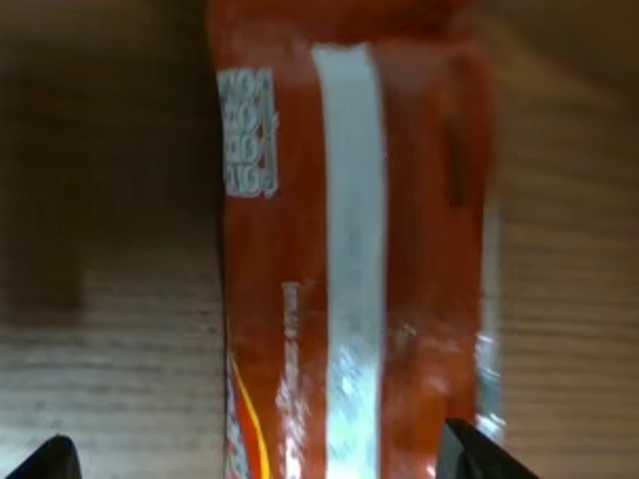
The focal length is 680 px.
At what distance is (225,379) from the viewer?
0.12 metres

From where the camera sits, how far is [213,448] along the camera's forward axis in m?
0.13

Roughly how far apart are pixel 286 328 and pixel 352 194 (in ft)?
0.08

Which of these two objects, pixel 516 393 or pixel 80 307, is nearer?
pixel 80 307

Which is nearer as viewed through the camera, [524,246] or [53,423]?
[53,423]

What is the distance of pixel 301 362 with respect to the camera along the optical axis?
113 millimetres

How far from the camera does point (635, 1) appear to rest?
14.2 cm

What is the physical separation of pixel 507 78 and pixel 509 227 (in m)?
0.03

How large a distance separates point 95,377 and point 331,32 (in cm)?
7.1

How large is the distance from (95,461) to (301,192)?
0.197 feet

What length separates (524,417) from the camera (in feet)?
0.50

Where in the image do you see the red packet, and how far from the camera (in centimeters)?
(354,181), 11.2 centimeters

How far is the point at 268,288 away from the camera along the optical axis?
0.362ft

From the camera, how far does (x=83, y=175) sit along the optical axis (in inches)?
4.23

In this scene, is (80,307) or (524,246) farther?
(524,246)

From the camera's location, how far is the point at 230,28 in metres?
0.11

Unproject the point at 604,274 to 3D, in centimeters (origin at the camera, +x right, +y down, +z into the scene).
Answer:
(6.0, 0.7, 15.2)

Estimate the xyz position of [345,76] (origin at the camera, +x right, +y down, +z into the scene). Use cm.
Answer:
(0.4, -2.6, 11.1)
